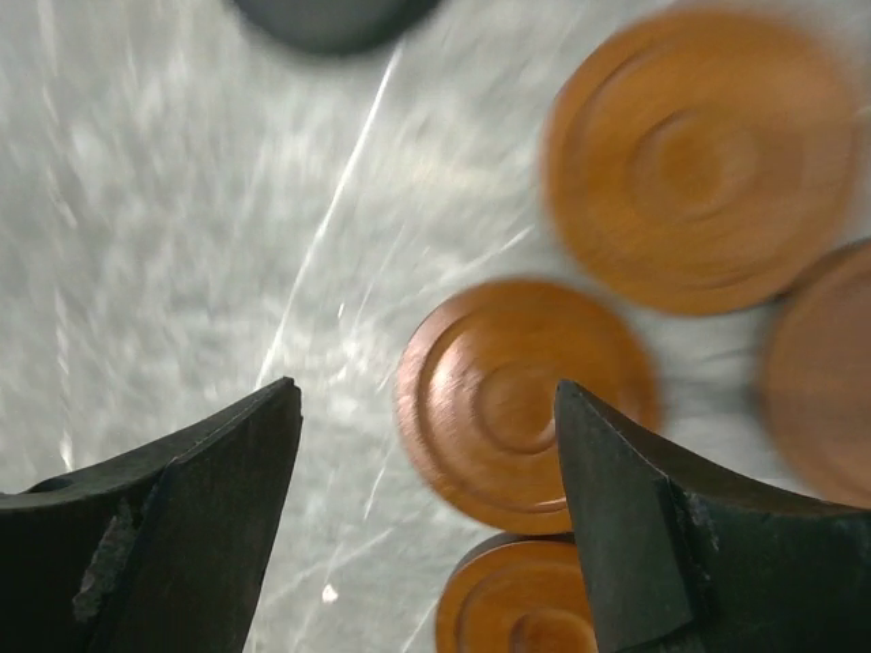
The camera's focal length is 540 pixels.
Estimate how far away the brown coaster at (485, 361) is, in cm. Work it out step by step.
Real size ≈ 10.5 cm
Edges: (439, 492), (599, 305)
Size in the image = √((599 − 439)² + (492 − 305)²) = 246 px
Depth = focal length × real size / size in the image = 540 × 10.5 / 246 = 23.0 cm
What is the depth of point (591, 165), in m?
0.20
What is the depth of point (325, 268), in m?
0.25
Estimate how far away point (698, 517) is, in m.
0.06
